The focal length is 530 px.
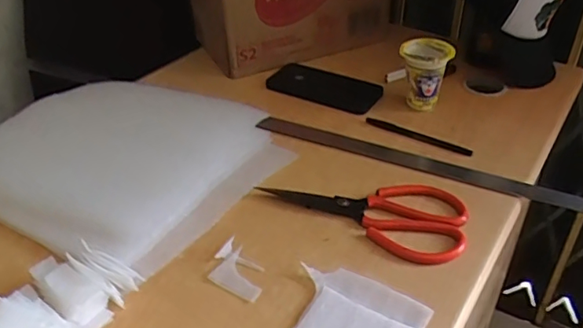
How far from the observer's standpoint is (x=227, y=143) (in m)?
0.648

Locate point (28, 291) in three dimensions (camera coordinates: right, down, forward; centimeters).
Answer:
(-21.8, 10.5, 44.8)

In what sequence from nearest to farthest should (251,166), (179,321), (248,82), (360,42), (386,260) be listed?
(179,321) < (386,260) < (251,166) < (248,82) < (360,42)

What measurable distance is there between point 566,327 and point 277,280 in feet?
3.794

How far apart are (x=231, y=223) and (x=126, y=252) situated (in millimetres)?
108

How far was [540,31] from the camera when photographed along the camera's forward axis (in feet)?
2.555

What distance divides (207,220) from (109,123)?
193 millimetres

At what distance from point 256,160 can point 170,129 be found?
0.113 metres

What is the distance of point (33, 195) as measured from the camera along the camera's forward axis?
22.25 inches

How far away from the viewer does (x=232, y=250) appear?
52.6 cm

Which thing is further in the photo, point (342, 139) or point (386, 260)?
point (342, 139)

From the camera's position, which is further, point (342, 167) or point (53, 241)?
point (342, 167)

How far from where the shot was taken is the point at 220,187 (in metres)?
0.598

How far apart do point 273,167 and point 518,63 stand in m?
0.461

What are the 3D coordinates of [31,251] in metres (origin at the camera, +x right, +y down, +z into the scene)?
(-0.253, 0.085, 0.526)

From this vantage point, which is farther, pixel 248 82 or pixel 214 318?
pixel 248 82

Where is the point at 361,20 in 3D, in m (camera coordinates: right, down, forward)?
(0.113, -0.234, 0.855)

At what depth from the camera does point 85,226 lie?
1.742 ft

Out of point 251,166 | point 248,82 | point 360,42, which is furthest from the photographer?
point 360,42

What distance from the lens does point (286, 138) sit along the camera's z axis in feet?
2.235

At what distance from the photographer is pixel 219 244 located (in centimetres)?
53.6

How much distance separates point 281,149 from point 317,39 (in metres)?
0.257

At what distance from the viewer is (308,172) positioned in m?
0.630
